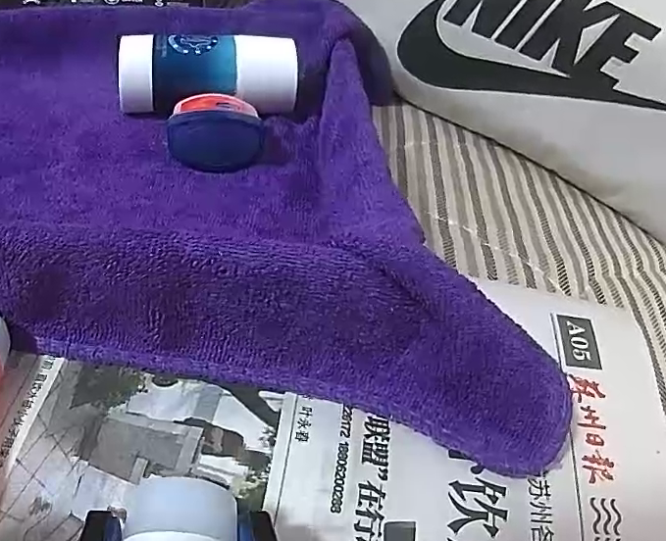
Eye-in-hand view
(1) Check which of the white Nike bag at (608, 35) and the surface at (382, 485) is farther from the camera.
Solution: The white Nike bag at (608, 35).
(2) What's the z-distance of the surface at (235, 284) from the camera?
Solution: About 13.6 cm.
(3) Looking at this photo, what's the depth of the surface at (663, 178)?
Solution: About 24.9 cm.
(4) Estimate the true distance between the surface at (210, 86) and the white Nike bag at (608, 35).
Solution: About 17.6 cm.
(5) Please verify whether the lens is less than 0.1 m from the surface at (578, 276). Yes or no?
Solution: No.
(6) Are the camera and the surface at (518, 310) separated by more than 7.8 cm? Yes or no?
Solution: Yes.
